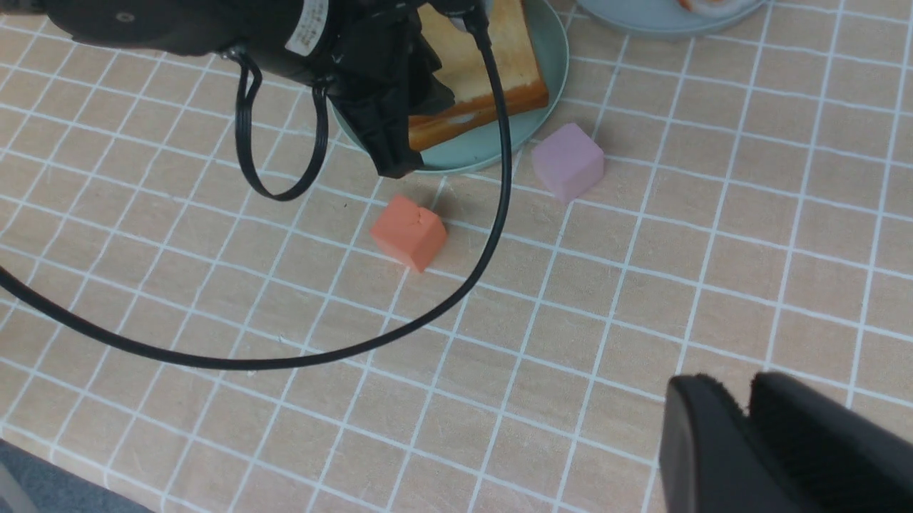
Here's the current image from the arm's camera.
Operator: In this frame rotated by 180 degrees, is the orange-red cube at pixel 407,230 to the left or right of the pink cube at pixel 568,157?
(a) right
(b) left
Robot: a
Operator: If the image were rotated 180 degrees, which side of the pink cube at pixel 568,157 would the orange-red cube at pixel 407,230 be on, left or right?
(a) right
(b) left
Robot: a
